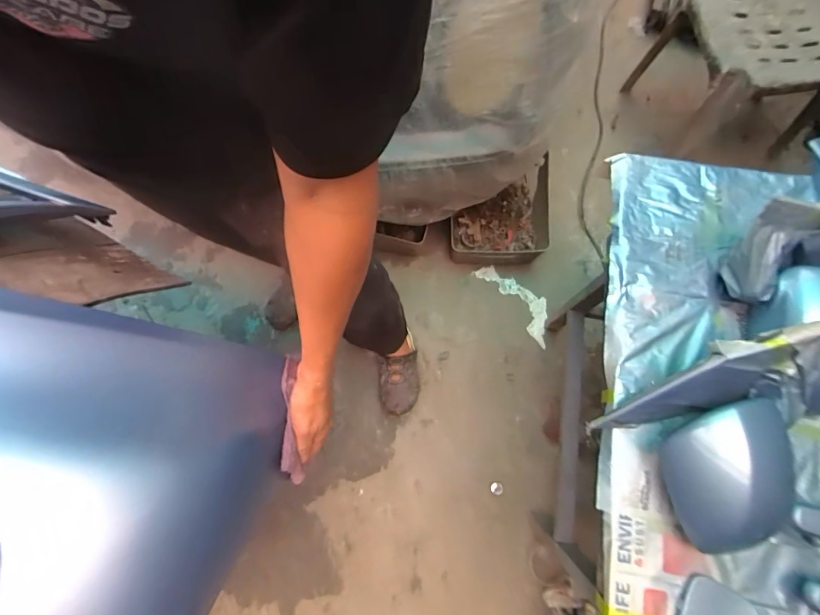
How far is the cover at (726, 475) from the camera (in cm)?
48.7
